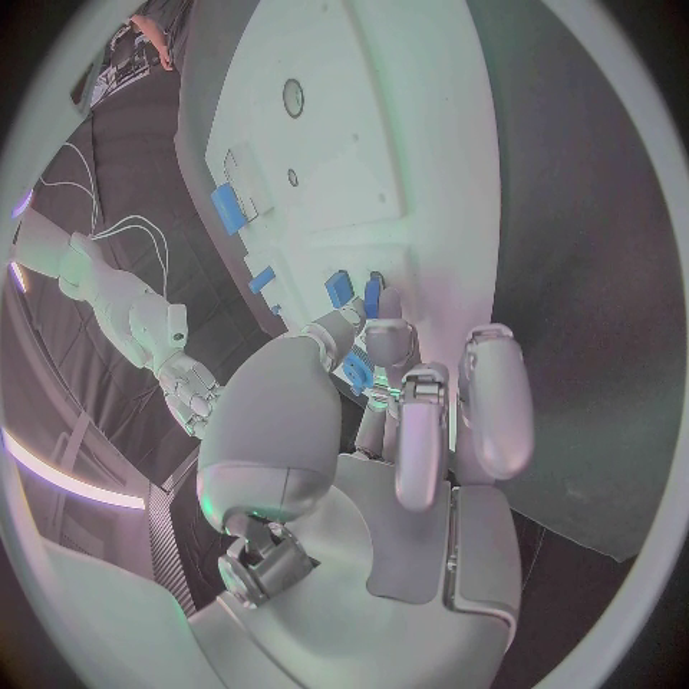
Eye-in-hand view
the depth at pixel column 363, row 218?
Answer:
around 11.5 cm
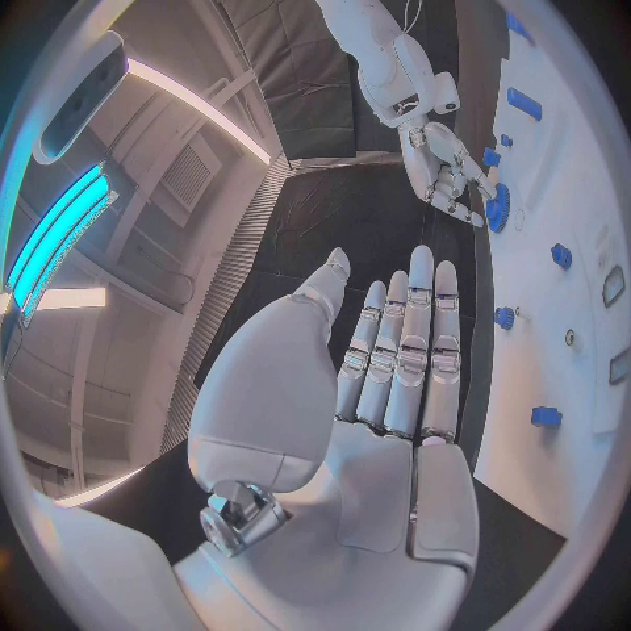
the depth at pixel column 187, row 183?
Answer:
around 141.7 cm
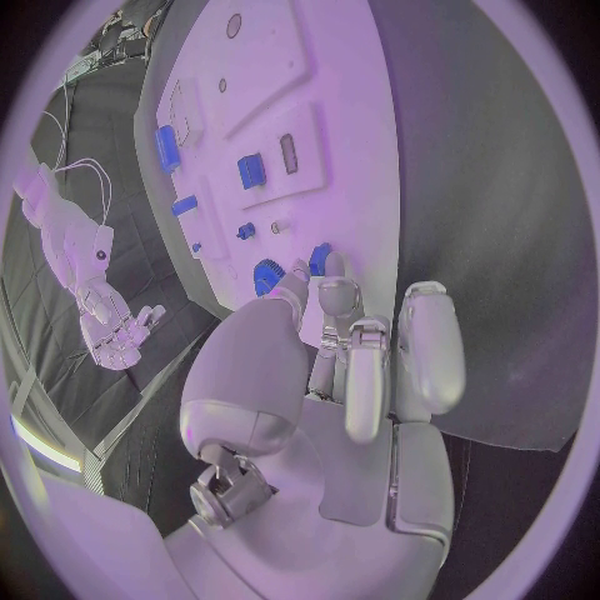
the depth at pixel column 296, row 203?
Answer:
around 14.3 cm
